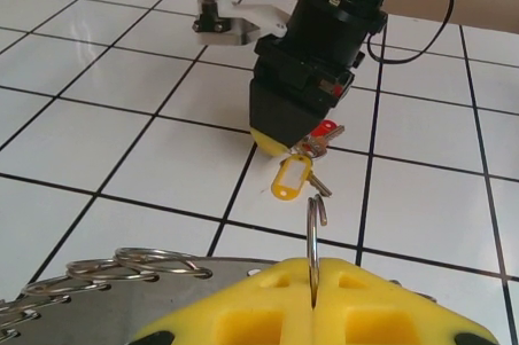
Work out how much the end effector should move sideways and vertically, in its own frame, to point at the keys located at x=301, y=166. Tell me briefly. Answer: Move 8 millimeters left and 133 millimeters down.
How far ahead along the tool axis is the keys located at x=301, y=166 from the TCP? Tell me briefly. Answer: Around 251 millimeters forward.
